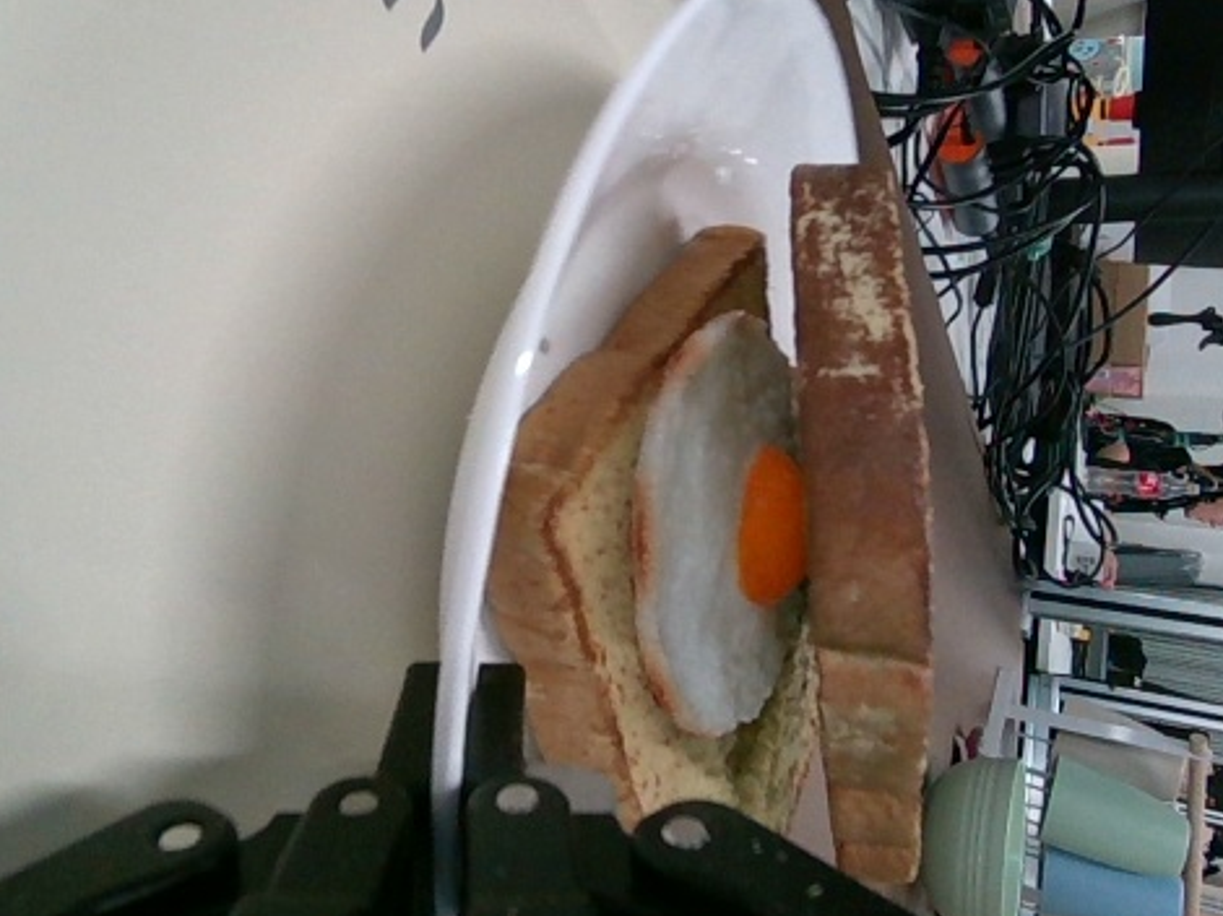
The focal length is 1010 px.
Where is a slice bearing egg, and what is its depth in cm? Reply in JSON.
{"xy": [716, 480], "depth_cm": 17.9}
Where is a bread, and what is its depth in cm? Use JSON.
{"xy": [857, 344], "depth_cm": 15.4}
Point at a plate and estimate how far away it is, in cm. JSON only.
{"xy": [735, 97], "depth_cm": 21.5}
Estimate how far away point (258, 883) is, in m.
0.110
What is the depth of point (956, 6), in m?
0.513
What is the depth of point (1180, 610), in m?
1.190
